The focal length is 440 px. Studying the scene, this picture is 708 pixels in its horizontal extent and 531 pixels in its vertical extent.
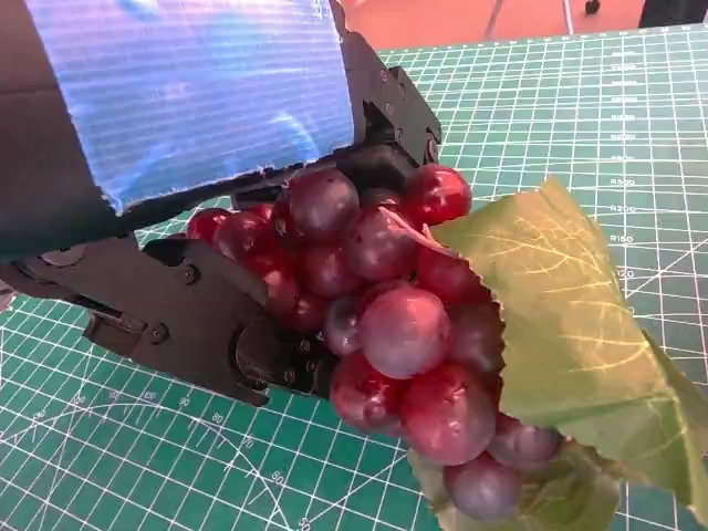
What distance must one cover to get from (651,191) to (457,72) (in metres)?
0.143

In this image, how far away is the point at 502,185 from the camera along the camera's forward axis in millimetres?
190

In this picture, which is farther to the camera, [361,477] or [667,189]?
[667,189]

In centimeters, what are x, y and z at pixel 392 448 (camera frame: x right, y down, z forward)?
(1.2, 5.3, 12.6)

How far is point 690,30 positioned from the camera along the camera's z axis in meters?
0.237

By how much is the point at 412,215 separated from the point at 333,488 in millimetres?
80

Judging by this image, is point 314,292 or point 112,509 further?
point 112,509

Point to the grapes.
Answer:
(381, 315)

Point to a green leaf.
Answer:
(565, 315)

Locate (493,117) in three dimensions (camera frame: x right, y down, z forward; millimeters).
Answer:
(74, -79, 226)

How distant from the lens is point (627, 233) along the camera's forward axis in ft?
0.520

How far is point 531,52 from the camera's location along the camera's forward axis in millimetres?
262

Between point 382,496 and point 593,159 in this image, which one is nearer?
point 382,496

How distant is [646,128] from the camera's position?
194 mm

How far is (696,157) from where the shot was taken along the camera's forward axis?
0.575 feet

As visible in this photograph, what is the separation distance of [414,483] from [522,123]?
0.178 m

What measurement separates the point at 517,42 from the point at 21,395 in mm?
325

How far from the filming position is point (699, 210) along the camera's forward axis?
0.158 m

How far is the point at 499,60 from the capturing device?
264 mm
